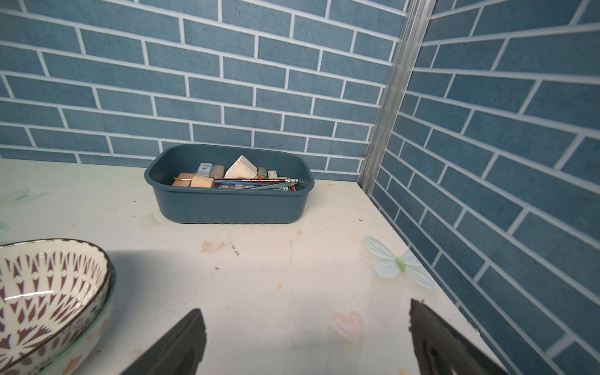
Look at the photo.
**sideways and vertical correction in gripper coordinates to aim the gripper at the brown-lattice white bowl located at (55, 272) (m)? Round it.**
0.22 m left; 0.05 m down

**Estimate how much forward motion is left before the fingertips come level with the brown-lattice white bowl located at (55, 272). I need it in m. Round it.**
0.07 m

